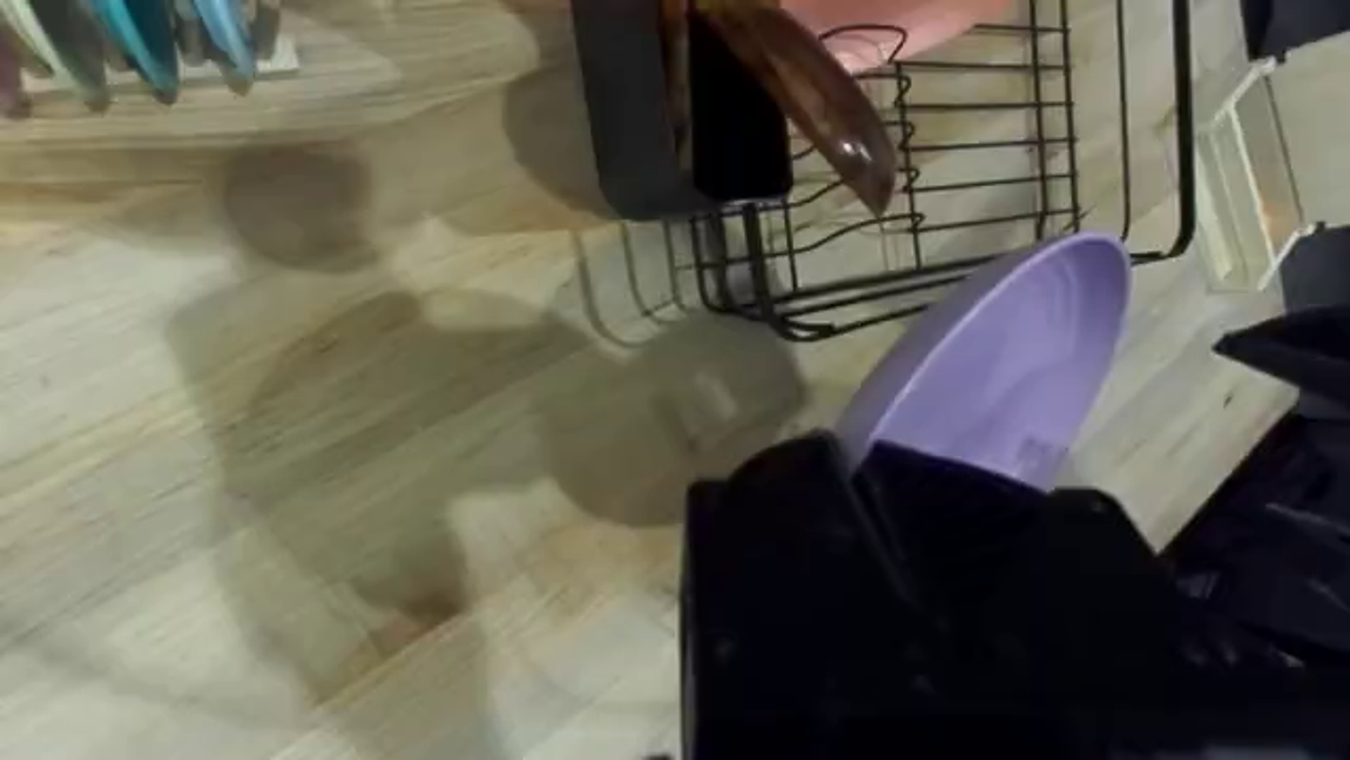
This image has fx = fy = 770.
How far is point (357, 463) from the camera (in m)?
0.363
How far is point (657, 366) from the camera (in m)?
0.445
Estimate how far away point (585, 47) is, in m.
0.360
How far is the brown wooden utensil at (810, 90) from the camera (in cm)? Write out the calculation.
Physical size ≈ 1.8 cm
Opposite edges: (784, 113), (839, 66)
Apparent size = √((839 − 784)² + (113 − 66)²) = 72 px
Depth = focal length × physical size / apparent size = 770 × 1.8 / 72 = 19.2 cm
